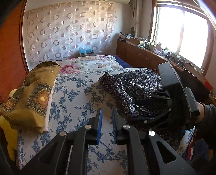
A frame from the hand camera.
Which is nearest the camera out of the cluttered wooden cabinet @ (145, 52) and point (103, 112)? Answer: Point (103, 112) is in front.
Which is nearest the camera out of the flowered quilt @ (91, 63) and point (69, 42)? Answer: The flowered quilt @ (91, 63) is in front.
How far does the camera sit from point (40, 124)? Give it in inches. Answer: It's about 4.8 inches away.
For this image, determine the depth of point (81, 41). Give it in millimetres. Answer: 1604 millimetres.
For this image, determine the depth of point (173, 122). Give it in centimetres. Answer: 10.4 centimetres, roughly.
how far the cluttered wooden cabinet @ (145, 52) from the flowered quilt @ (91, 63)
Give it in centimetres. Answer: Close to 99.9 centimetres.
